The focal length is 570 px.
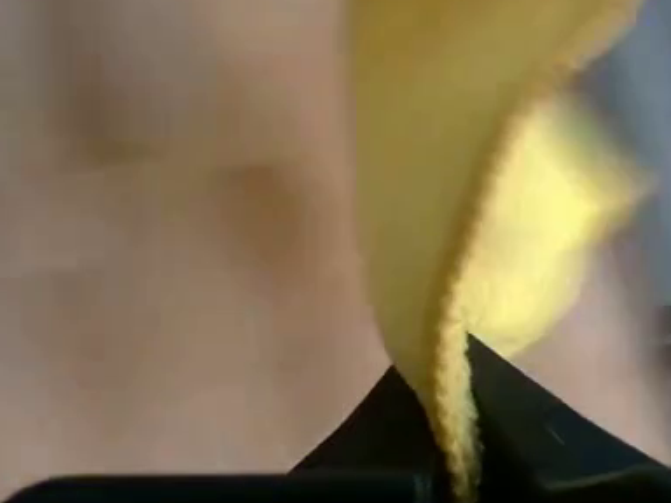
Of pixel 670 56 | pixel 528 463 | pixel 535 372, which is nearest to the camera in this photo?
pixel 528 463

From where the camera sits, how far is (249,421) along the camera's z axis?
34.8 centimetres

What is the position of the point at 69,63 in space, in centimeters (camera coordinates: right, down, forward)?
(-15.3, -10.9, 34.2)

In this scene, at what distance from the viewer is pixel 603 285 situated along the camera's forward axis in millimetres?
430

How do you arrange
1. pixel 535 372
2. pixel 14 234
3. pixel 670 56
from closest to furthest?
pixel 14 234 → pixel 535 372 → pixel 670 56

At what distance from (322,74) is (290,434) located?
0.235 meters

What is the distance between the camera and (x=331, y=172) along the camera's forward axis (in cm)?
37.8

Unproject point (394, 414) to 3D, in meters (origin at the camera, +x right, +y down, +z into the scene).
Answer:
(0.007, 0.020, 0.070)

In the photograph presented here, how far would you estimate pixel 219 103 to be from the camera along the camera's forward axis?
0.363 m

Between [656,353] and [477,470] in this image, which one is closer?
[477,470]

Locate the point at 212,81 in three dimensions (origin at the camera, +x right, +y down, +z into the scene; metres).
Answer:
(-0.076, -0.106, 0.364)

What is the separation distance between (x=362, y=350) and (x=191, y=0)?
0.811 feet

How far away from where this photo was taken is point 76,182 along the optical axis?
33.6cm

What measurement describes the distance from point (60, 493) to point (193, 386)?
31.8 cm

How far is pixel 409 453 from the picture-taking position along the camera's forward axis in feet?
0.202

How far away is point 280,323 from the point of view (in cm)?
35.9

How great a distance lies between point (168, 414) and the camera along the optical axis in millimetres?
336

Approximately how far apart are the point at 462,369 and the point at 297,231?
288 mm

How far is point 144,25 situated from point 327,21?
0.117 m

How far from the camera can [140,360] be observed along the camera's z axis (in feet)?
1.100

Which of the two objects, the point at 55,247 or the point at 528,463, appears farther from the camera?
the point at 55,247

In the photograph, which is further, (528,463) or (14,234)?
(14,234)

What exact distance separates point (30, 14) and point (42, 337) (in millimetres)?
184
